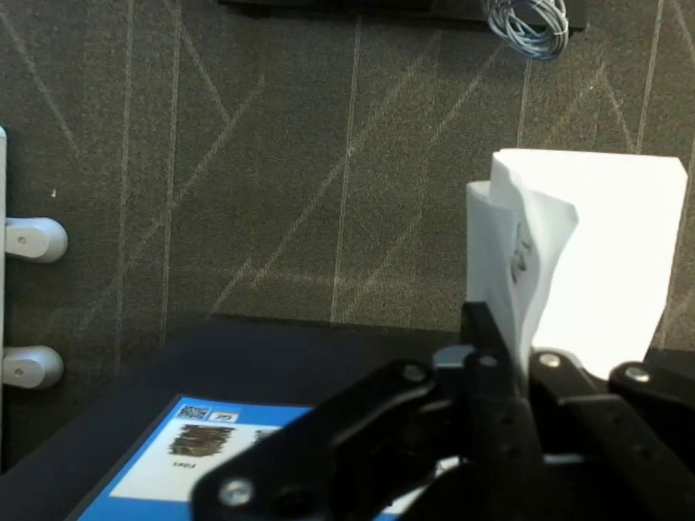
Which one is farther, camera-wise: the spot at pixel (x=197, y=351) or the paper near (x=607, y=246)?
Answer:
spot at pixel (x=197, y=351)
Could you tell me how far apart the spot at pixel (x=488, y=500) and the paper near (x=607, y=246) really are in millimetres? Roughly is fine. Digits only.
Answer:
74
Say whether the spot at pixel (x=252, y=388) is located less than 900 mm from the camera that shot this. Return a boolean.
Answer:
true
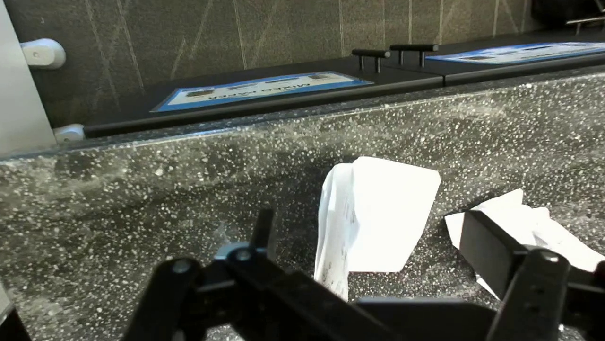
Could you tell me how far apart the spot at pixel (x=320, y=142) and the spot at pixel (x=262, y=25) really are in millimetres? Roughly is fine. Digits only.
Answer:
870
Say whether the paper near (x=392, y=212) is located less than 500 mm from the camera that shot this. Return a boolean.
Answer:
true
